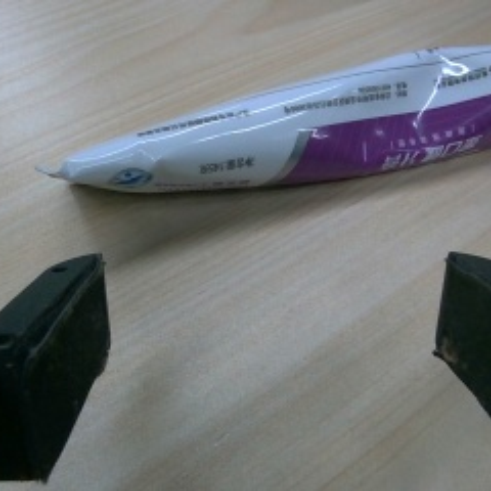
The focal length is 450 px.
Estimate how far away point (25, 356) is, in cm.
6.4
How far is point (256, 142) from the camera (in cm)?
13.3
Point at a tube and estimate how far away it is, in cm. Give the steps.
Location: (348, 134)
Edge pixels: (327, 77), (352, 176)
Apparent size = √((352 − 327)² + (176 − 77)²) = 102 px
Physical size ≈ 3.3 cm
Distance = focal length × physical size ÷ apparent size = 450 × 3.3 ÷ 102 = 14.6 cm
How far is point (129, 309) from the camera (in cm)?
13.1
